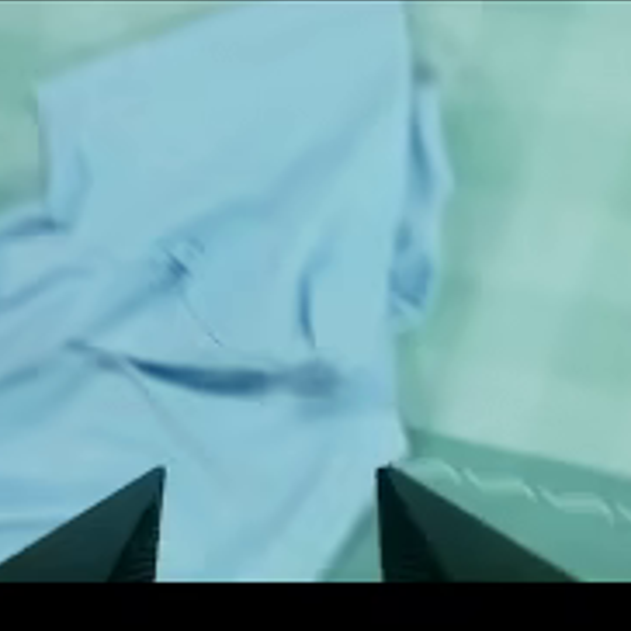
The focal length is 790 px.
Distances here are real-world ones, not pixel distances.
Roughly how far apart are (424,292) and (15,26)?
23.6 cm

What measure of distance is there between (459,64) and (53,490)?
0.295 metres

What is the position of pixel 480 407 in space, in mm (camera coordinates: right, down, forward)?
(77, 43, 379)

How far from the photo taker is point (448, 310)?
372mm

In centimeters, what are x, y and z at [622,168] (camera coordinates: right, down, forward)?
(13.1, -6.3, 35.1)

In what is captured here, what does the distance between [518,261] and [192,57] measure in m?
0.176

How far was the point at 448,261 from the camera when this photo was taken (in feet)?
1.210

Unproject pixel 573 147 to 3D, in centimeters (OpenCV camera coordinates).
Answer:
(11.1, -7.2, 35.2)

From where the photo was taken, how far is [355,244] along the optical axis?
14.71 inches

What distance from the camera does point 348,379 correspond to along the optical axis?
0.386 metres

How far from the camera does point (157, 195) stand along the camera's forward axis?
38.3 cm

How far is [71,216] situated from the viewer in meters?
0.391

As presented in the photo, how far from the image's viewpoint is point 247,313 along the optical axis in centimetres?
38.8

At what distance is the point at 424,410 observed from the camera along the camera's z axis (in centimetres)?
38.4

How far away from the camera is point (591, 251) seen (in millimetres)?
359

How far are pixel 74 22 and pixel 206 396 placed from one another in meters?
0.193

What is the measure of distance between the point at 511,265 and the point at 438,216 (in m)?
0.039

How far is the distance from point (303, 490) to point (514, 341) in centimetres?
12.8
